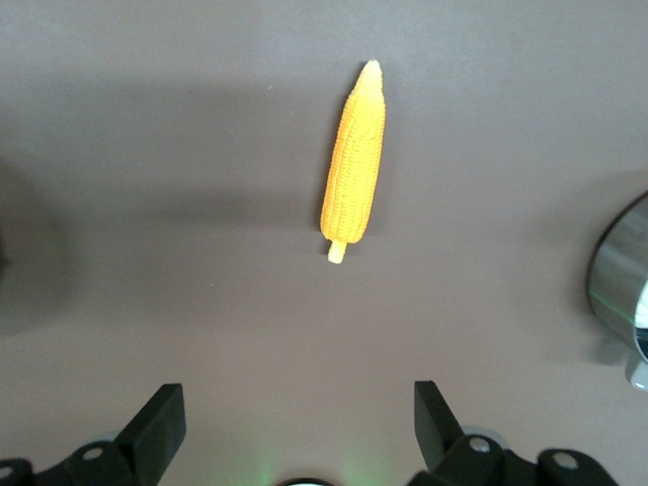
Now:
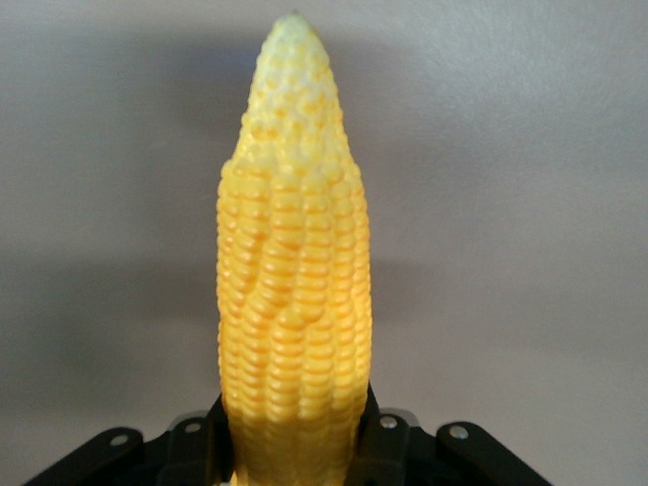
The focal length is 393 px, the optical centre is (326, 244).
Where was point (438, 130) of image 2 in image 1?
[398, 73]
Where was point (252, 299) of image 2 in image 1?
[343, 119]
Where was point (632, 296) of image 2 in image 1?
[489, 147]
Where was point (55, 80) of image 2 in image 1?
[234, 59]
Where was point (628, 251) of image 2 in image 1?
[483, 125]
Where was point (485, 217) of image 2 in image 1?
[421, 112]
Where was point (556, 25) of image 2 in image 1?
[439, 29]
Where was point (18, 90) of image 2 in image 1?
[217, 64]
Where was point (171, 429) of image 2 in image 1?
on the gripper
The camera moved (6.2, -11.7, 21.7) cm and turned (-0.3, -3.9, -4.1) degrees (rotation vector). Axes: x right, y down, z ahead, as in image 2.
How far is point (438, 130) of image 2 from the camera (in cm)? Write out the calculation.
Match in image 1: (398, 73)
Lens distortion: small
With the camera's turn undone = (398, 73) rotated by (0.3, 3.9, 4.1) degrees = (439, 74)
Disparity in y = 74 - 130 = -56 px
Pixels from centre = 74 - 244 = -170 px
Depth = (focal length · move down - pixels from centre · move ahead) / disparity = (393 · (-11.7) - (-170) · 21.7) / (-56) = (-4598.1 - (-3689)) / (-56) = -909.1 / (-56) = 16.2 cm
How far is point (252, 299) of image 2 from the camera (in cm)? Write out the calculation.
Match in image 1: (343, 119)
Lens distortion: small
With the camera's turn undone = (343, 119) rotated by (0.3, 3.9, 4.1) degrees = (379, 118)
Disparity in y = 118 - 299 = -181 px
Pixels from centre = 118 - 244 = -126 px
Depth = (focal length · move down - pixels from centre · move ahead) / disparity = (393 · (-11.7) - (-126) · 21.7) / (-181) = (-4598.1 - (-2734.2)) / (-181) = -1863.9 / (-181) = 10.3 cm
